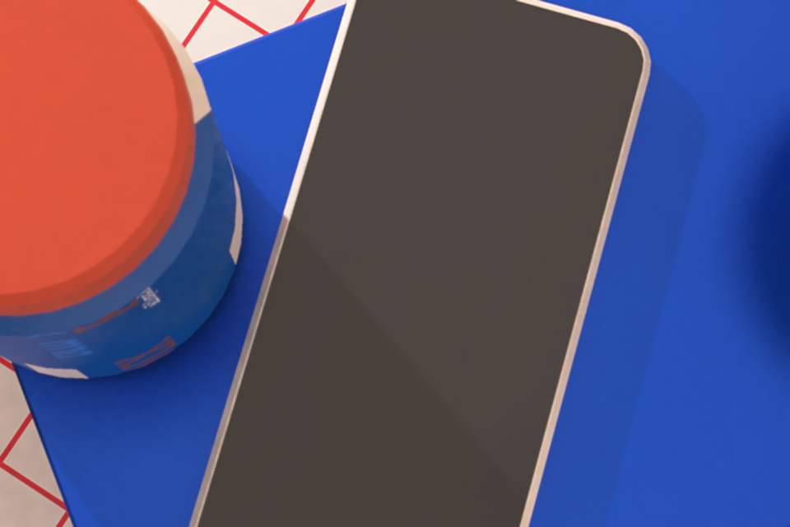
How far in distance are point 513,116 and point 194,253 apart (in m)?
0.100

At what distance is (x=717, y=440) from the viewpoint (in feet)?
1.332

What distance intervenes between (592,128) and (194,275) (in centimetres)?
10.8

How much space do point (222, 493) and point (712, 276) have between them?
0.126 metres

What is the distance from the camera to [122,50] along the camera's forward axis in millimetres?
318

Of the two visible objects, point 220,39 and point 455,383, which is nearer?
point 455,383

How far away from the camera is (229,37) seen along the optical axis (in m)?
0.504

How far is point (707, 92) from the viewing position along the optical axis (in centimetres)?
42.1

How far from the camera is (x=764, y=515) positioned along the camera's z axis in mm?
403

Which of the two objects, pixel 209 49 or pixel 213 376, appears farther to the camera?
pixel 209 49

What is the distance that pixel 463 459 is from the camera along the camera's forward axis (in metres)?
0.396

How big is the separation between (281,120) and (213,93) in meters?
0.018

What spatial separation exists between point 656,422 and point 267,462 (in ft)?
0.301

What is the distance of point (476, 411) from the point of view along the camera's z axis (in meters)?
0.398

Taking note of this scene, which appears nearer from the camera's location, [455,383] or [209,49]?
[455,383]

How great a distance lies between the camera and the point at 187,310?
377 millimetres

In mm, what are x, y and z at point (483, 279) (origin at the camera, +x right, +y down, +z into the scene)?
(21, 4, 403)

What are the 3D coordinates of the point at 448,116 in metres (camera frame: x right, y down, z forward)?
(0.013, -0.035, 0.410)

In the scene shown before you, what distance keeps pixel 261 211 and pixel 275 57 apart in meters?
0.038

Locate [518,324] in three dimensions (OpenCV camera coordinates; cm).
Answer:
(2.9, 1.4, 40.2)

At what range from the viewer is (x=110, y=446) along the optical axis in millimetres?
404
